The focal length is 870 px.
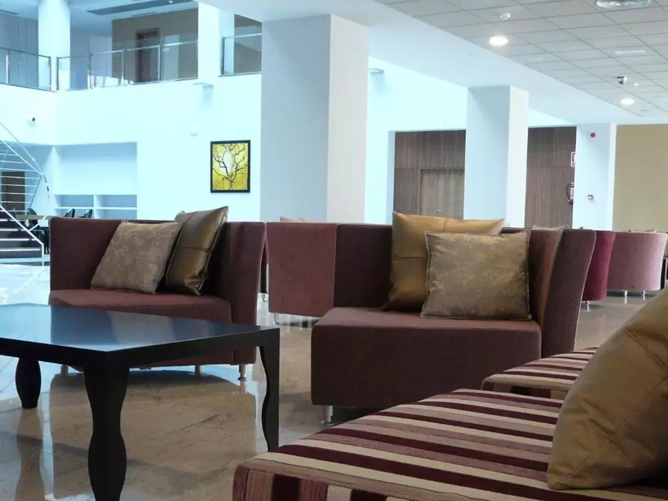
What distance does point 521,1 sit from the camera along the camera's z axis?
846cm

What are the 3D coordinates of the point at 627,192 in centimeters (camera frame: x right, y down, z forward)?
(573, -113, 1691)

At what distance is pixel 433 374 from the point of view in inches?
130

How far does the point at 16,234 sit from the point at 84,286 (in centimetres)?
1064

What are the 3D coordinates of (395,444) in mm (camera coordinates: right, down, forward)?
(117, 366, 1626)

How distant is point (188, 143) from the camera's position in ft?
49.9

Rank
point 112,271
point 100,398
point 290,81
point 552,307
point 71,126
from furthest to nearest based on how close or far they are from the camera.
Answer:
point 71,126 > point 290,81 > point 112,271 > point 552,307 > point 100,398

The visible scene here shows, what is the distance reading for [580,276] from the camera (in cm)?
343

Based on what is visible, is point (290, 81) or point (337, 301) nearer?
point (337, 301)

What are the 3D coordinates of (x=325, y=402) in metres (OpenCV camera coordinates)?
(-0.03, 0.59, 3.37)

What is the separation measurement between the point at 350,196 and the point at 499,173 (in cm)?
411

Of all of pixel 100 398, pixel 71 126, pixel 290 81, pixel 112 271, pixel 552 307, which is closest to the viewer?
pixel 100 398

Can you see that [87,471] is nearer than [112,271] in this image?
Yes

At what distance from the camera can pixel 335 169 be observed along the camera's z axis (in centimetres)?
961

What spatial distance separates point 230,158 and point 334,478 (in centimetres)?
1346

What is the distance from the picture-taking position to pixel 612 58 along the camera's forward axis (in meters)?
10.7

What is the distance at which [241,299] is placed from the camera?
4399 millimetres

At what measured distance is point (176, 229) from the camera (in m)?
4.59

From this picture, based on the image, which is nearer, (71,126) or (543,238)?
(543,238)

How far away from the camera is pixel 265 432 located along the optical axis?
2972mm

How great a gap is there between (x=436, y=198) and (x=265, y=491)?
14.2 metres

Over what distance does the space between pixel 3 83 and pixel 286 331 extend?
12.0m

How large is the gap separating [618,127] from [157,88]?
8.74 metres
